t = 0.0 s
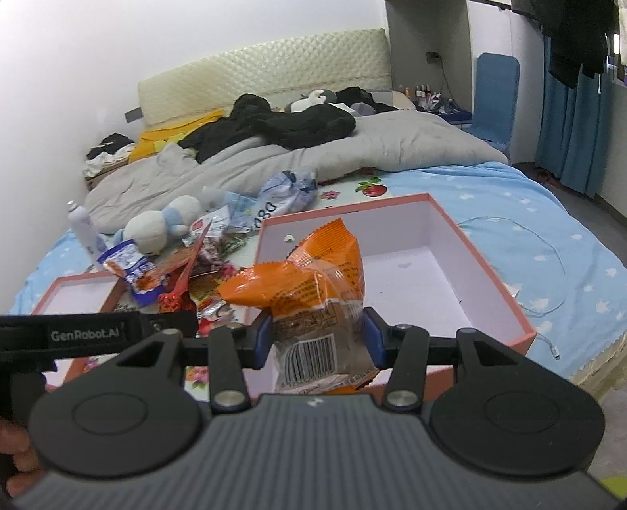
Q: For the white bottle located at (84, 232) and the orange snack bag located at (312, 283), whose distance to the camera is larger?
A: white bottle
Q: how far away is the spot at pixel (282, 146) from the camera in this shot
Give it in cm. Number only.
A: 94.3
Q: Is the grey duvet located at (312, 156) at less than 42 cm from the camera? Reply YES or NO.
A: NO.
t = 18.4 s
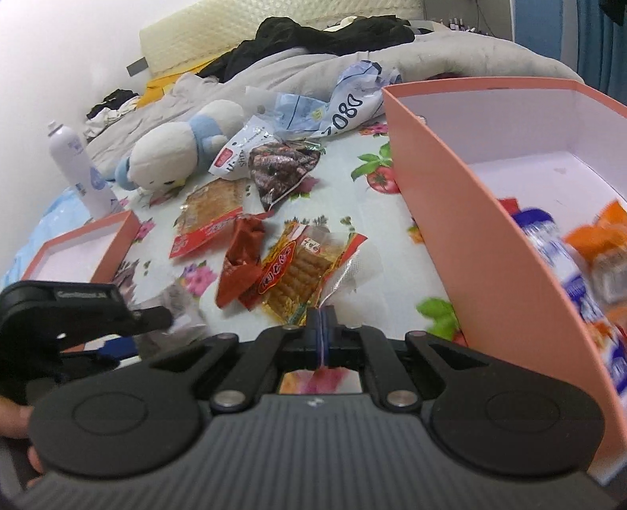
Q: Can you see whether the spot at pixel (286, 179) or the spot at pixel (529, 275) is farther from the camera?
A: spot at pixel (286, 179)
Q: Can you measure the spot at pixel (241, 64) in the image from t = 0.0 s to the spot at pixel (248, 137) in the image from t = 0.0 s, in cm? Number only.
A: 110.8
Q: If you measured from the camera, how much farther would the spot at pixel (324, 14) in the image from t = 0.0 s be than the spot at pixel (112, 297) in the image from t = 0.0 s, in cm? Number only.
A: 95.9
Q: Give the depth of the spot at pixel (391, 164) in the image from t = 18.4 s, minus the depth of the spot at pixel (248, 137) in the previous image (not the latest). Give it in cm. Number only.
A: -61.2
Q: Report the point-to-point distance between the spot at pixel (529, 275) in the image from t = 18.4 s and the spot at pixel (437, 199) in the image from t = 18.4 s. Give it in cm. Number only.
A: 11.0
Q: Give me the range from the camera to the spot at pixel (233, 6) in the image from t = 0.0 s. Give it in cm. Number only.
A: 141.9
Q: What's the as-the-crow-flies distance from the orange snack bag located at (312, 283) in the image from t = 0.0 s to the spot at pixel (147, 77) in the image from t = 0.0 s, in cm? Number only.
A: 234.2
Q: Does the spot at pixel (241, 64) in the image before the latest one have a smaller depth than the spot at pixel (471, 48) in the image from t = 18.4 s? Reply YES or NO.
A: NO.
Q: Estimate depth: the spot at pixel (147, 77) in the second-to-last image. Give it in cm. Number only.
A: 162.5
